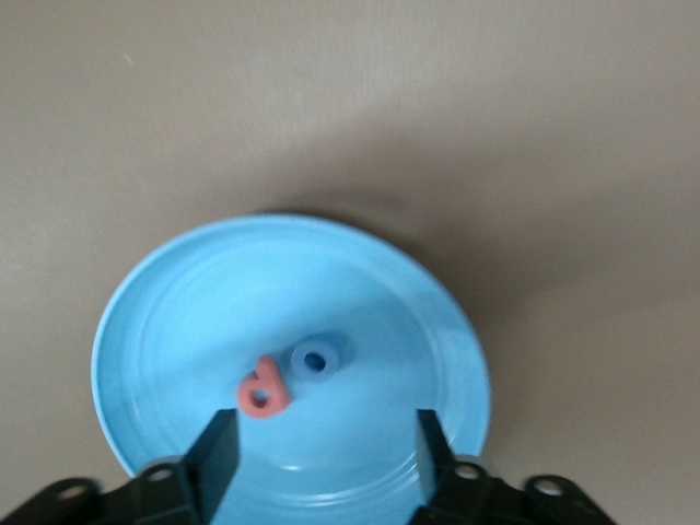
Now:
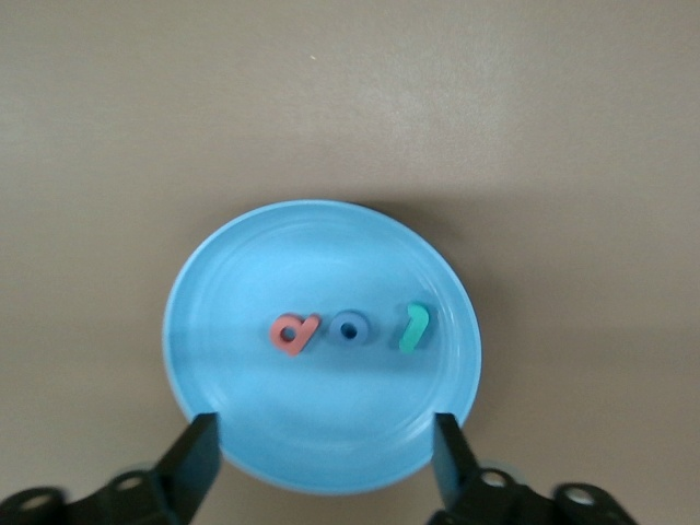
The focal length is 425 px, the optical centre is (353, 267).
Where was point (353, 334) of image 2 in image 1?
[322, 363]
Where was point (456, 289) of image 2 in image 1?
[419, 274]
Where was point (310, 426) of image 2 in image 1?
[317, 480]
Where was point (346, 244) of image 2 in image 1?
[271, 263]
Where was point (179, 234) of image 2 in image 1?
[90, 315]
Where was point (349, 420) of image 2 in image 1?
[359, 461]
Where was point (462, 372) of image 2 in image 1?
[466, 370]
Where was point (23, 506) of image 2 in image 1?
on the gripper
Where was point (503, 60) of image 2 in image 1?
out of view
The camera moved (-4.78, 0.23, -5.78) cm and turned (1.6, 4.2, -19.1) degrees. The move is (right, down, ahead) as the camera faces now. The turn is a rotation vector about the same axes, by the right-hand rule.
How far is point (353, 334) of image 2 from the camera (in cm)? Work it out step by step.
Match in image 1: (322, 363)
Lens distortion: small
Corrected for the turn = (322, 363) rotated by (-1.6, -4.2, 19.1) degrees = (258, 356)
Shift in x = 258 - 353 = -95 px
Pixels from centre = 258 - 353 = -95 px
Depth = (focal length * move right - pixels from centre * move ahead) / shift = (425 * (-4.78) - (-95) * (-5.78)) / (-95) = (-2031.5 - 549.1) / (-95) = -2580.6 / (-95) = 27.2 cm
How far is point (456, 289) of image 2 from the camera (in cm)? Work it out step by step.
Match in image 1: (419, 274)
Lens distortion: small
Corrected for the turn = (419, 274) rotated by (-1.6, -4.2, 19.1) degrees = (380, 302)
Shift in x = 380 - 456 = -76 px
Pixels from centre = 380 - 353 = 27 px
Depth = (focal length * move right - pixels from centre * move ahead) / shift = (425 * (-4.78) - 27 * (-5.78)) / (-76) = (-2031.5 - (-156.06)) / (-76) = -1875.44 / (-76) = 24.7 cm
